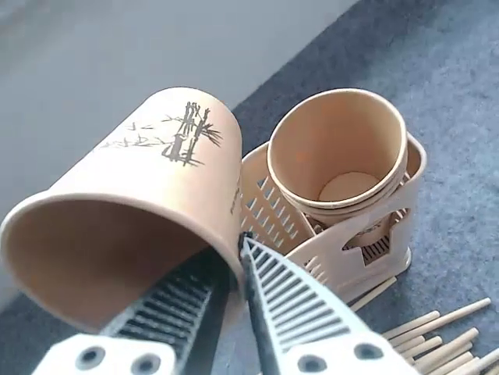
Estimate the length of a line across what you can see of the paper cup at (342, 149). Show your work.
True size: about 7.6 cm
Edge pixels: (268, 149), (405, 149)
Size in the image = 405 - 268 = 137 px
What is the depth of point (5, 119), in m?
0.34
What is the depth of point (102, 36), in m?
0.34
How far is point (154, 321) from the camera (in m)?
0.09
